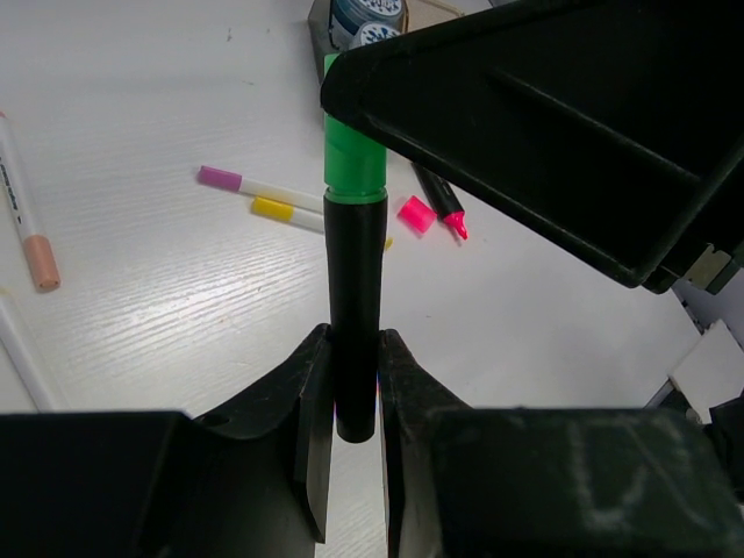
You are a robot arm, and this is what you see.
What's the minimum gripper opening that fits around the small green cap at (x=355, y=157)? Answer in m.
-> 0.015 meters
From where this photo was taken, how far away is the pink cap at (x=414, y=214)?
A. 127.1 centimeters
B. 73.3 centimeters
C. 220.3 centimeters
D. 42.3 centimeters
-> D
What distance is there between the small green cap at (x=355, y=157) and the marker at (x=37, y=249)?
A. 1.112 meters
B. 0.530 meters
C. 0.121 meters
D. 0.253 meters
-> D
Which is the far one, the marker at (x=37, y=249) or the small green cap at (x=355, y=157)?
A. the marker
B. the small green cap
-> A
